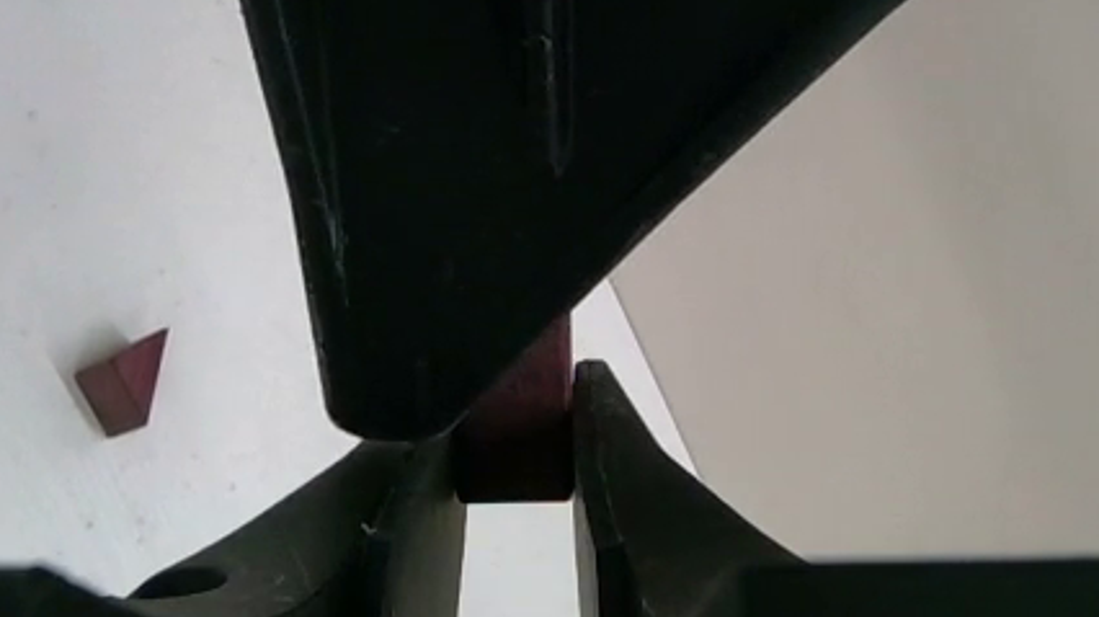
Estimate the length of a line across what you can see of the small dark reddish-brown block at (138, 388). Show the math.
Real size ≈ 2.5 cm
Opposite edges: (120, 353), (151, 412)
Apparent size = √((151 - 120)² + (412 - 353)²) = 67 px
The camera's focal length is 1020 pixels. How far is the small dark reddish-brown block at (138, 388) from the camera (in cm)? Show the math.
Distance = focal length · real size / apparent size = 1020 · 2.5 / 67 = 38.1 cm
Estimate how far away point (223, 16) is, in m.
0.500
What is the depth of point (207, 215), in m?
0.460
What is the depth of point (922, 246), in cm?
56.6
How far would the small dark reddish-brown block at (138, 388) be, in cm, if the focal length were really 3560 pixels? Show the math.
Distance = focal length · real size / apparent size = 3560 · 2.5 / 67 = 132.8 cm
